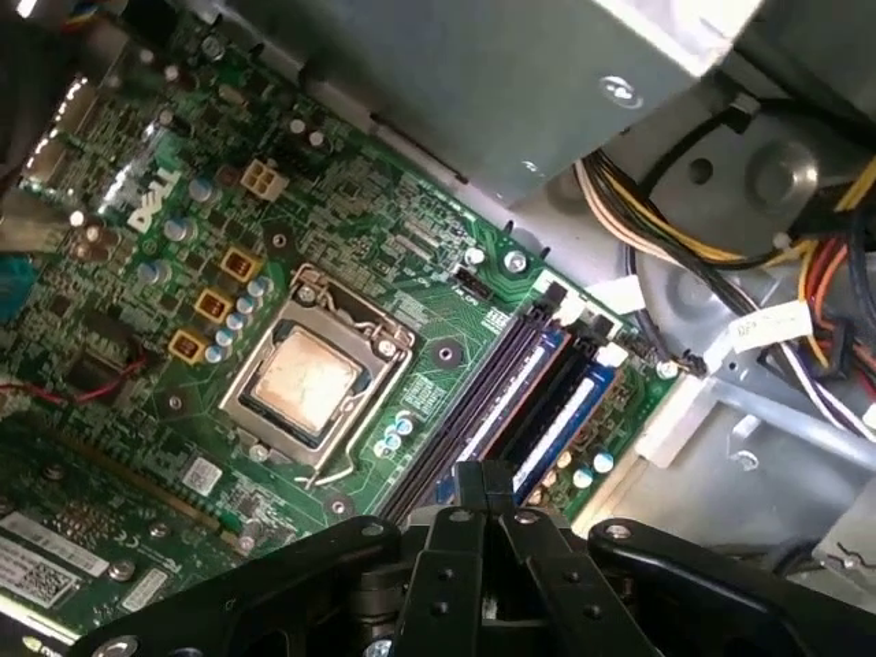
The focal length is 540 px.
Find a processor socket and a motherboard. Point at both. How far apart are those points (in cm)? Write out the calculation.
Processor socket: pixel (318, 375), depth ≈ 20.2 cm
Motherboard: pixel (263, 331), depth ≈ 20.1 cm
Difference in the image plane ≈ 2.6 cm
Depth difference = 20.2 − 20.1 = 0.1 cm
Distance = √(difference in the image plane² + depth difference²) = √(2.6² + 0.1²) = 2.6 cm
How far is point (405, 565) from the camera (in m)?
0.109
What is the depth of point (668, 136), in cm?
20.6
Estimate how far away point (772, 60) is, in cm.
19.8
